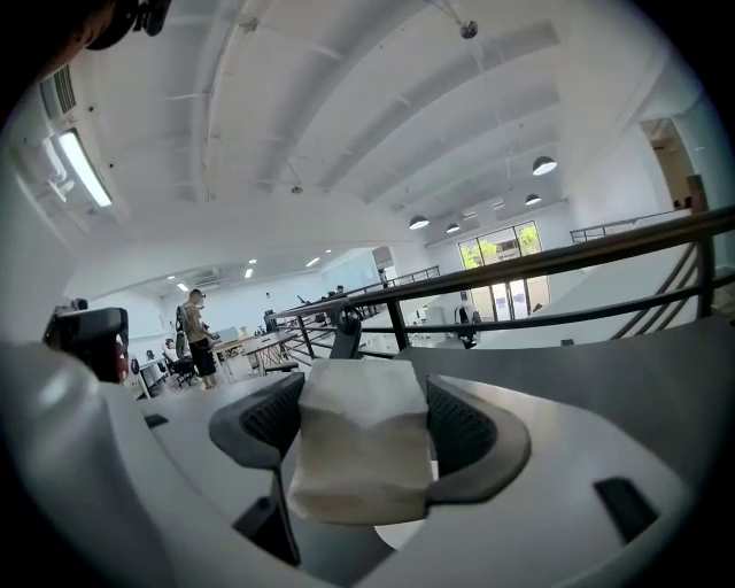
- estimated depth of the spot at (255, 226): 316 centimeters
- camera depth of the spot at (298, 215): 377 centimeters
- the spot at (513, 289) z-depth: 648 centimeters
- the spot at (477, 240) z-depth: 624 centimeters
